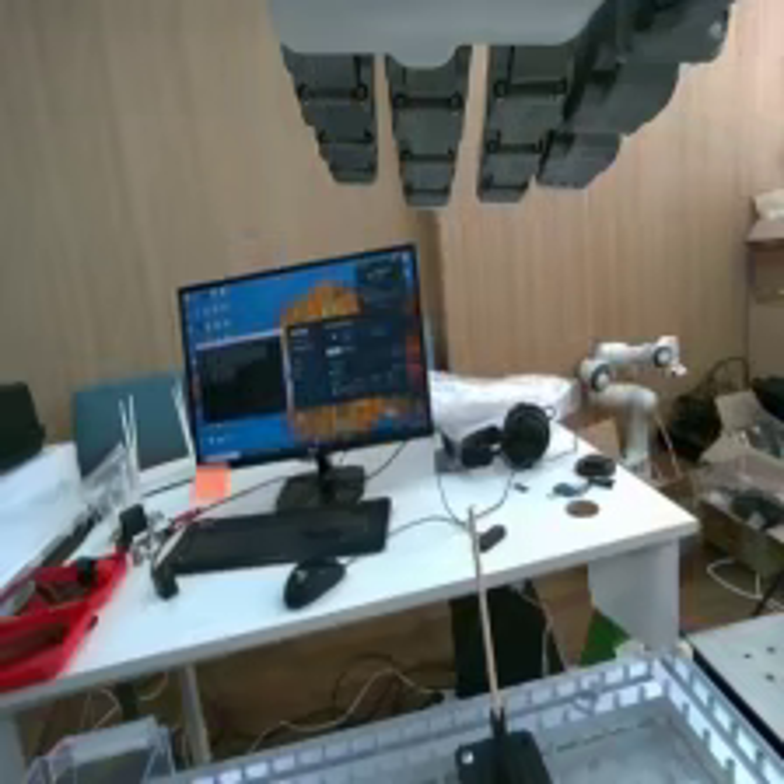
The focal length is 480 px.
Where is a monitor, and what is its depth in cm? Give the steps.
Pixel: (313, 362)
Opposite edges: (191, 390), (424, 366)
Apparent size = √((424 − 191)² + (390 − 366)²) = 234 px
Physical size ≈ 52.7 cm
Distance from the camera = focal length × physical size ÷ apparent size = 480 × 52.7 ÷ 234 = 108.1 cm
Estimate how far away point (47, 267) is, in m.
2.58
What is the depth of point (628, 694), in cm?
44.0
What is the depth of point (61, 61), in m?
2.58
